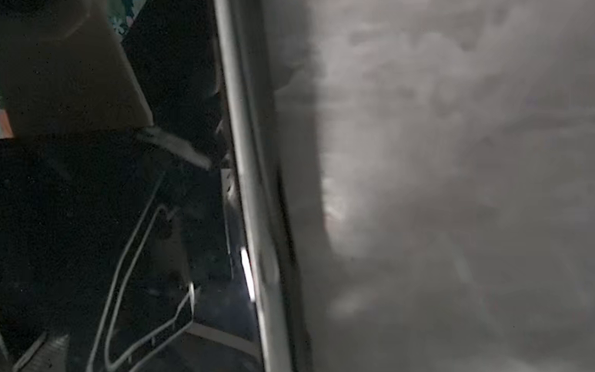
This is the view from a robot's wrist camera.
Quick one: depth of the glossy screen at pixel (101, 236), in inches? Approx. 4.0 in
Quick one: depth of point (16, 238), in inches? Approx. 4.2 in
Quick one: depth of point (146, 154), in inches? Approx. 3.5 in
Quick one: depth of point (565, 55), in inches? Approx. 2.7 in
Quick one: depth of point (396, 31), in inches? Approx. 2.9 in
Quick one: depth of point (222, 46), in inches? Approx. 3.1 in
